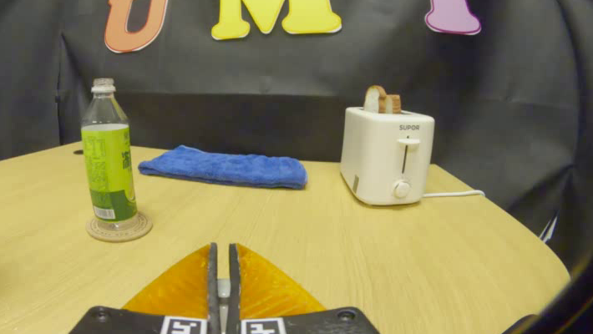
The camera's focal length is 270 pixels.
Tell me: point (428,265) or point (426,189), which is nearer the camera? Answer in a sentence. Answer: Point (428,265) and point (426,189) differ in depth, and the closer of them is point (428,265).
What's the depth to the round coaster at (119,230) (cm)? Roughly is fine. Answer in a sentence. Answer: In camera coordinates, the round coaster at (119,230) has a depth of 27 centimeters.
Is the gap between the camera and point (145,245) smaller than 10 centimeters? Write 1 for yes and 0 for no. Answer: 0
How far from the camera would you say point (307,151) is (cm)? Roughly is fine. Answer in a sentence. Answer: The camera is separated from point (307,151) by 67 centimeters.
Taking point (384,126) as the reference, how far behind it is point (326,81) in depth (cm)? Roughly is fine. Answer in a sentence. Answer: The range offset of point (326,81) beyond point (384,126) is 21 centimeters.
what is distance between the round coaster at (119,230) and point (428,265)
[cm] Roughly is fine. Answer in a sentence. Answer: The distance from the round coaster at (119,230) to point (428,265) is 37 centimeters.
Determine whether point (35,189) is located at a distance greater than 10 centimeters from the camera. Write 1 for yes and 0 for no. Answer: 1
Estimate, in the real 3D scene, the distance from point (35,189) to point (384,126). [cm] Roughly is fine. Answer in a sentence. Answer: As the crow flies, point (35,189) to point (384,126) is 62 centimeters.
